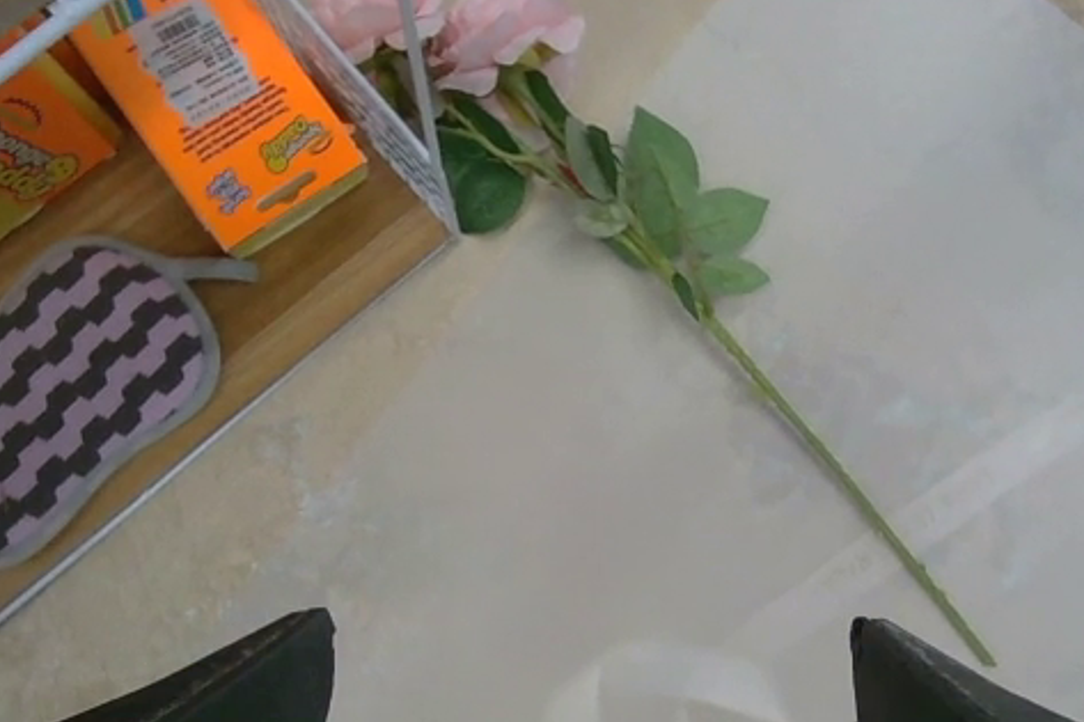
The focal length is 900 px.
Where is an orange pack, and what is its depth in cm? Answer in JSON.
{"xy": [189, 53], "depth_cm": 36.7}
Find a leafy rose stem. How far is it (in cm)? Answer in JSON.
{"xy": [535, 101], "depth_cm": 42.0}
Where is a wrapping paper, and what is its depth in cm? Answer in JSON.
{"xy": [1064, 319], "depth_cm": 47.3}
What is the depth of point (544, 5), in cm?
39.7
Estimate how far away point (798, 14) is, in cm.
46.9
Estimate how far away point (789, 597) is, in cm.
44.1
